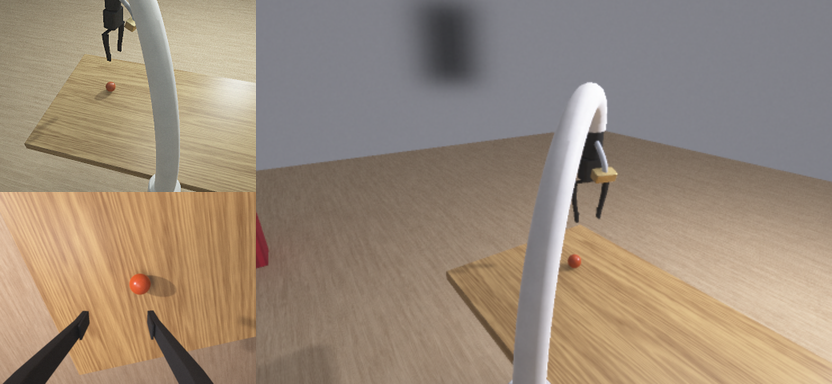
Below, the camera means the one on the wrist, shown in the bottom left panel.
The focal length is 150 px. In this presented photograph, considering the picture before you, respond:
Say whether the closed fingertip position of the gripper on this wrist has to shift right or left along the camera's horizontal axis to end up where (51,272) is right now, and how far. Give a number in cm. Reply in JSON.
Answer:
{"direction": "left", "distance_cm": 14.0}

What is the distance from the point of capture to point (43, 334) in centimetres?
118.5

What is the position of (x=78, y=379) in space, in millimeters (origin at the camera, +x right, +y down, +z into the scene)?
(-431, 788, 1318)

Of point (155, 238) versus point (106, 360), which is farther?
point (106, 360)

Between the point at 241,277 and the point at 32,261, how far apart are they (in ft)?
1.335

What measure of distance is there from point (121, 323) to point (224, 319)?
8.74 inches

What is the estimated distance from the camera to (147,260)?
0.955 ft

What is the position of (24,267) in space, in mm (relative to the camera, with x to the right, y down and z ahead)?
(-696, -139, 1025)

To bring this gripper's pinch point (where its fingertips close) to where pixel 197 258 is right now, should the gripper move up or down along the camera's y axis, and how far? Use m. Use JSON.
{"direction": "up", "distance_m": 0.087}

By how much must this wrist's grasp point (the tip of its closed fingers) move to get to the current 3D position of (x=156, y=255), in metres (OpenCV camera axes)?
(0.064, -0.092, 0.127)

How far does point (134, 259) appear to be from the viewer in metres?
0.291

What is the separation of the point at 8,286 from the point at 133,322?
44.36 inches

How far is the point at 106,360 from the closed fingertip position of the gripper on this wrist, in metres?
0.251

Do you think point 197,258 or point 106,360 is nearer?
point 197,258

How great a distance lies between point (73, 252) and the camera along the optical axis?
0.943 ft

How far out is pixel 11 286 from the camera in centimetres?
106.6

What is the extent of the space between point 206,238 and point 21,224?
0.336 m

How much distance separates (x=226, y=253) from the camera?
11.26 inches

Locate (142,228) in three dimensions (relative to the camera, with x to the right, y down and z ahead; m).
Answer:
(0.025, -0.107, 0.274)

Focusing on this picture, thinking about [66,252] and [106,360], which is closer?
[66,252]

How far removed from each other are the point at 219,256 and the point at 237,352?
1.306m

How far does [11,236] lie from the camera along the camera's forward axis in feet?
3.164

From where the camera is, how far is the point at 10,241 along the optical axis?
0.975m

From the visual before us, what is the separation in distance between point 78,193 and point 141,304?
0.232 meters

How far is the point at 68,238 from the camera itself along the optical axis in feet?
0.918
